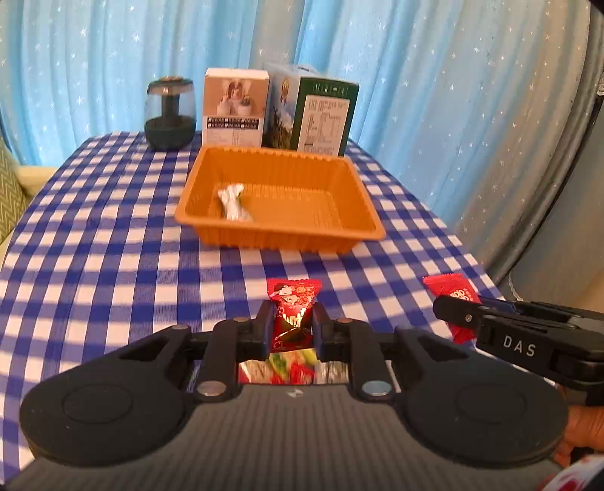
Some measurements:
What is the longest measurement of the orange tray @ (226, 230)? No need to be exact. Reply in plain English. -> Probably 0.28 m.
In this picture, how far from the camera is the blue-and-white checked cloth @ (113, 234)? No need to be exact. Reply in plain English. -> About 0.36 m from the camera.
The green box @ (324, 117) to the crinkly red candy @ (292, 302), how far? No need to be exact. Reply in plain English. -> My estimate is 0.46 m.
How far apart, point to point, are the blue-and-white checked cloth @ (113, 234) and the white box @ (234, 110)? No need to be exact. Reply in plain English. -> My estimate is 0.35 m.
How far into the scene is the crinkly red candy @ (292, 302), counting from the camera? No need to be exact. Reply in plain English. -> Looks like 0.15 m.
